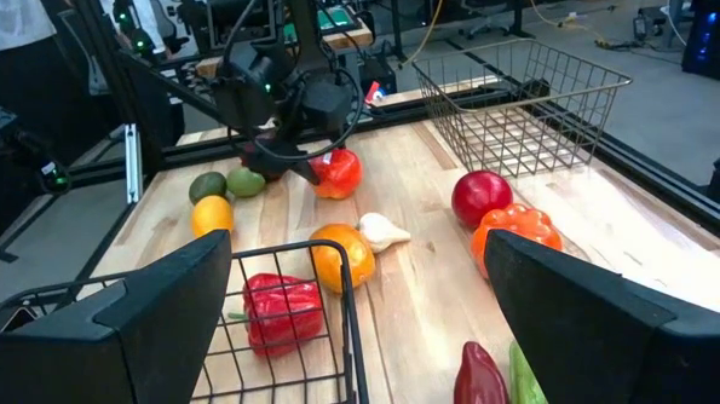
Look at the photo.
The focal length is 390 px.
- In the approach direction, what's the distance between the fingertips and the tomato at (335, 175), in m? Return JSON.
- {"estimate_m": 0.422}
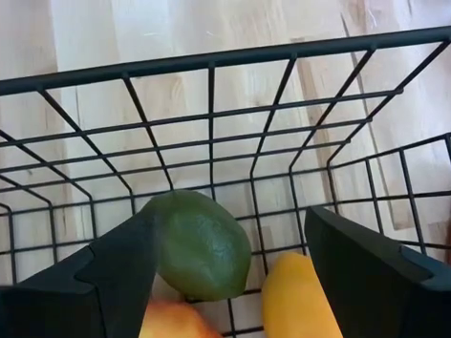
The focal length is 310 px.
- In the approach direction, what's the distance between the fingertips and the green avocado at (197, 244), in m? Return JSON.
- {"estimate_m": 0.046}
